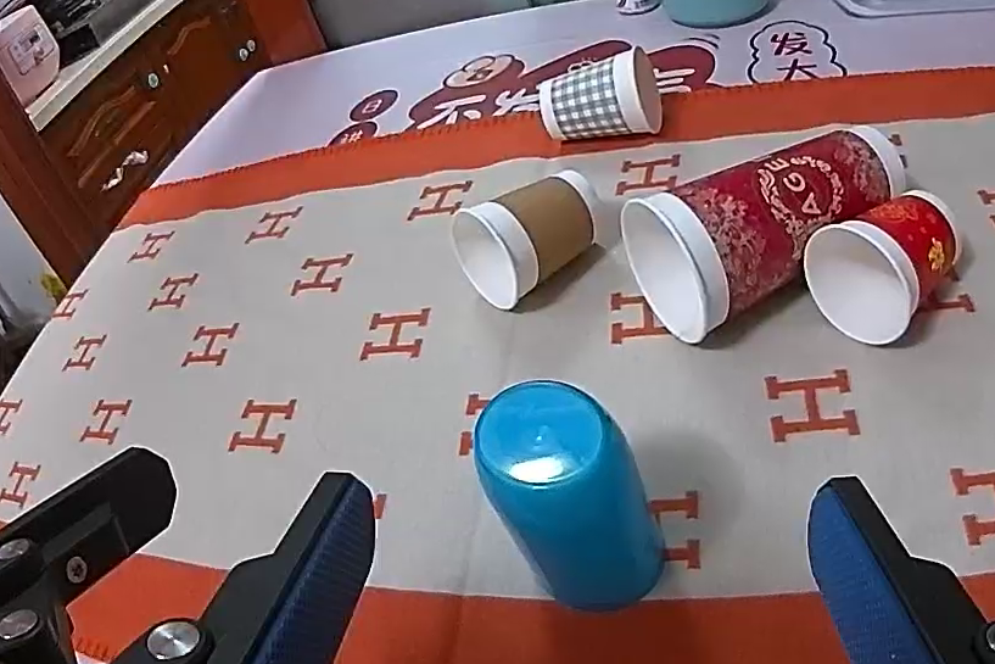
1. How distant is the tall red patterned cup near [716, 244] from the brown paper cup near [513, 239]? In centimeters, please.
12.9 centimeters.
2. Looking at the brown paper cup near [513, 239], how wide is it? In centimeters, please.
5.8 centimeters.
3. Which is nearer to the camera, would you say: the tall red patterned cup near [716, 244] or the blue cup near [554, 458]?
The blue cup.
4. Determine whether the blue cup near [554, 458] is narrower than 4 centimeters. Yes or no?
No.
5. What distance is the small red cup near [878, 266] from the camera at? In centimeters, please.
38.6 centimeters.
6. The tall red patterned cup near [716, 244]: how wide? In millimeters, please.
72 millimeters.
